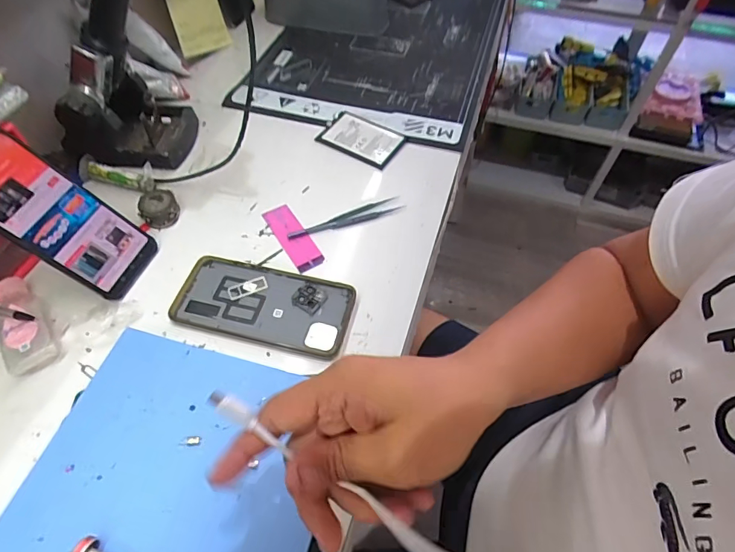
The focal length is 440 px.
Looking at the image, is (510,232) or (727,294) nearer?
(727,294)

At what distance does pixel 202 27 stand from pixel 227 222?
0.46 metres

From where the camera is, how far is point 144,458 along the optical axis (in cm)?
33.8

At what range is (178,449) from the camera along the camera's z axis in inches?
13.44

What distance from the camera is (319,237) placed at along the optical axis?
475 millimetres

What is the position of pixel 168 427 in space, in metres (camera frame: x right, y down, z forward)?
(-0.161, 0.122, 0.352)

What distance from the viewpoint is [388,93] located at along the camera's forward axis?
0.64 meters

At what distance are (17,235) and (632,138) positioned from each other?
1457mm

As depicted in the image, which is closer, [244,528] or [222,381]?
[244,528]

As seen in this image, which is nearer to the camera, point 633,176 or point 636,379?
point 636,379

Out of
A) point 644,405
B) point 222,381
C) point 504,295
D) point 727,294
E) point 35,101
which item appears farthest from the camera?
point 504,295

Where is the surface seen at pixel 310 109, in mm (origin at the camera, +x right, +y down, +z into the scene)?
(-80, -234, 616)

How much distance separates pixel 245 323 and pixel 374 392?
0.732 feet

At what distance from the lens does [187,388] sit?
0.37m

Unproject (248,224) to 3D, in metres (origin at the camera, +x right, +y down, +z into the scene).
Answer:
(-0.132, -0.057, 0.486)

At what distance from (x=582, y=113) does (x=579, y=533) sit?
1323mm

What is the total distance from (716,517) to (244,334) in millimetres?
345

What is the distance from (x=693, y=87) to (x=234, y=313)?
1644 mm

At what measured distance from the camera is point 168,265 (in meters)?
0.45

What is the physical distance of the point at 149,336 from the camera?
1.316ft

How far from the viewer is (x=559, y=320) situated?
326 millimetres

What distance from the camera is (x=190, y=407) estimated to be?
36.1cm

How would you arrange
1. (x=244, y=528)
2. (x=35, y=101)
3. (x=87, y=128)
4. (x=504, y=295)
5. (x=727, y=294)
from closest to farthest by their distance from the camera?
(x=727, y=294), (x=244, y=528), (x=87, y=128), (x=35, y=101), (x=504, y=295)
